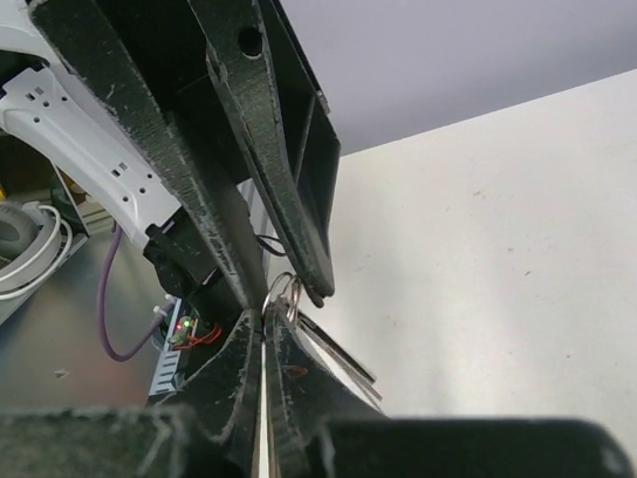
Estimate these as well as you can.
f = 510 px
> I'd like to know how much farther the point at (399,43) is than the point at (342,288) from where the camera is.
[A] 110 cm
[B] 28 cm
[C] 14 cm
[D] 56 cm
[C] 14 cm
